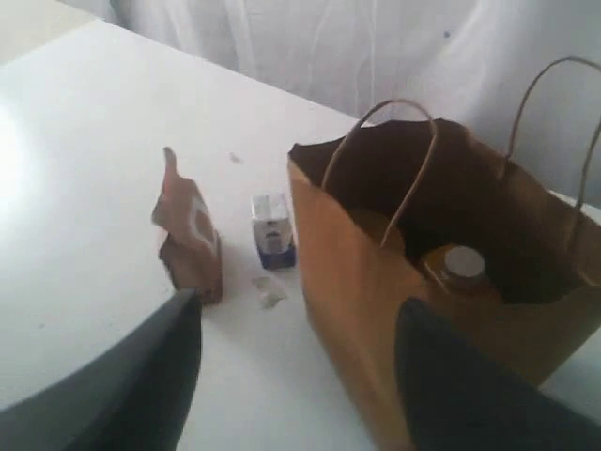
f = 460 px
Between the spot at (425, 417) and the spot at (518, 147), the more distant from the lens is the spot at (518, 147).
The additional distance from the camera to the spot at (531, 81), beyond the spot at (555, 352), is 0.34 meters.
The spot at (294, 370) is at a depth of 0.54 meters.
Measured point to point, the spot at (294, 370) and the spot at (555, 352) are 0.29 meters apart.
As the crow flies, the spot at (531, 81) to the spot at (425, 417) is 0.70 meters.
